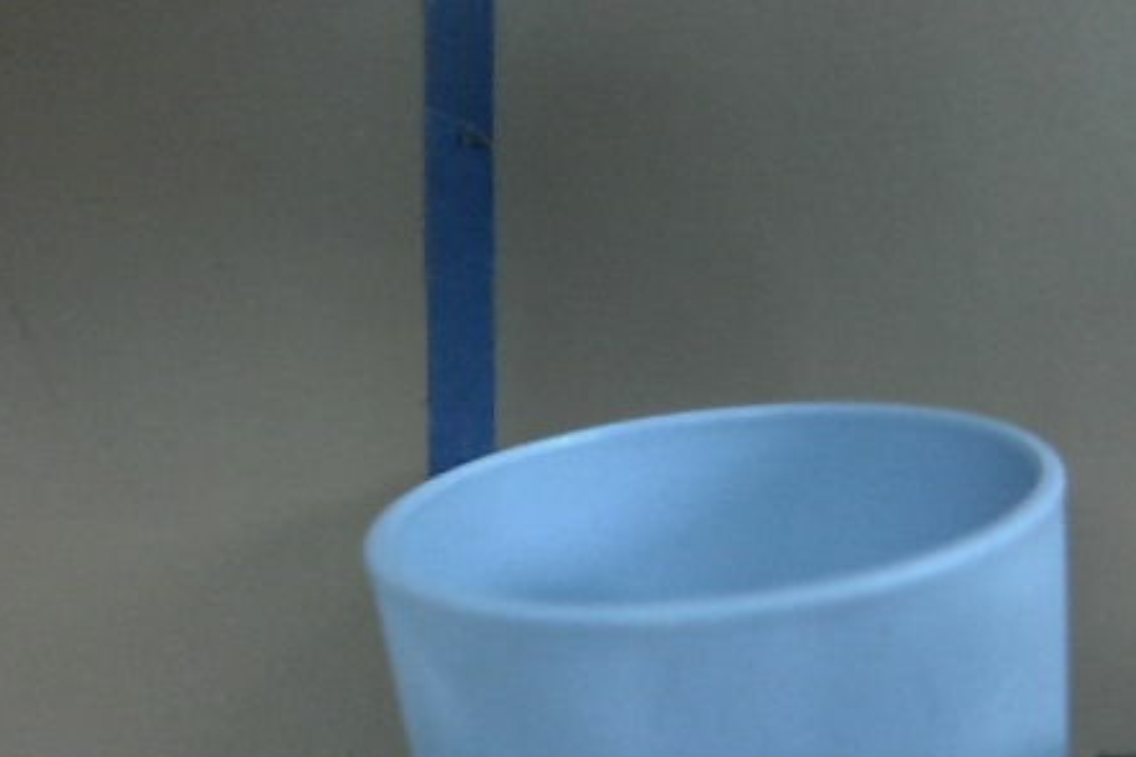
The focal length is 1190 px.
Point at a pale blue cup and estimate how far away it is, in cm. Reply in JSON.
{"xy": [735, 694], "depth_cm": 13.6}
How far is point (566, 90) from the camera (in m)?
0.182
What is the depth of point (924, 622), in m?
0.148
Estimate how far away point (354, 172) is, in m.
0.181
